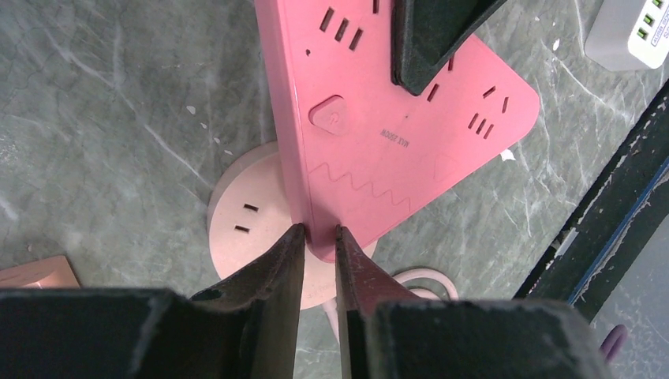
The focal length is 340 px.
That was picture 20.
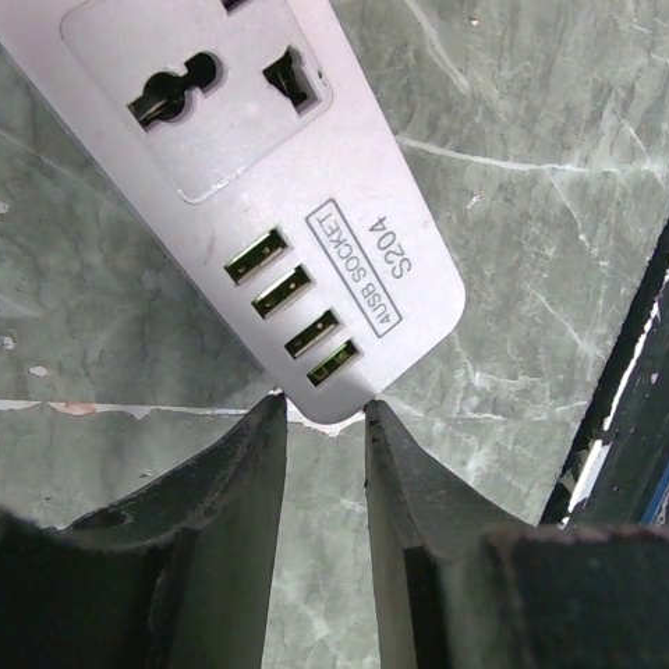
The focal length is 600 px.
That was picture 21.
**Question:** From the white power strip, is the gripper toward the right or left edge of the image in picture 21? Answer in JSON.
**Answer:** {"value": "right"}

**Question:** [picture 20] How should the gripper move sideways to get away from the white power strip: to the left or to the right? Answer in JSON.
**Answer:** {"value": "left"}

